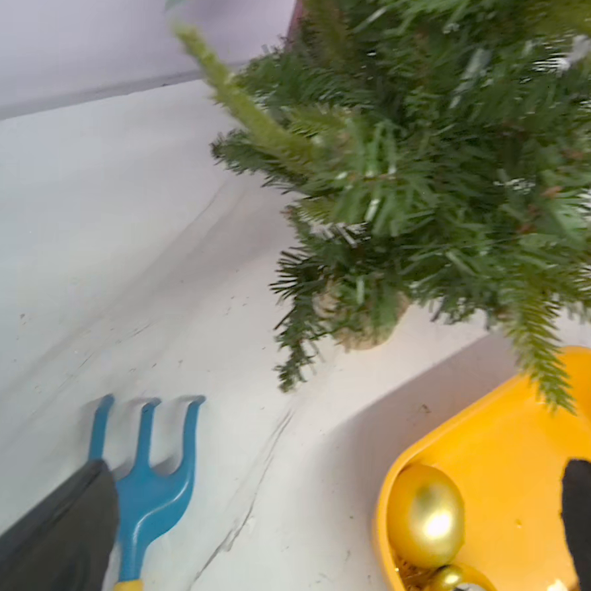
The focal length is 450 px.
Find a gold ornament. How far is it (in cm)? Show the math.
Position in the image: (423, 507)
Edges: (387, 516), (463, 516)
Span in pixels = 463 - 387 = 76 px
Physical span ≈ 5.2 cm
Distance from the camera = focal length * physical span / span in pixels = 450 * 5.2 / 76 = 30.8 cm
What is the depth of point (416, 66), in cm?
20.3
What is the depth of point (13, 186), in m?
0.416
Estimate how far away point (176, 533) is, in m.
0.301
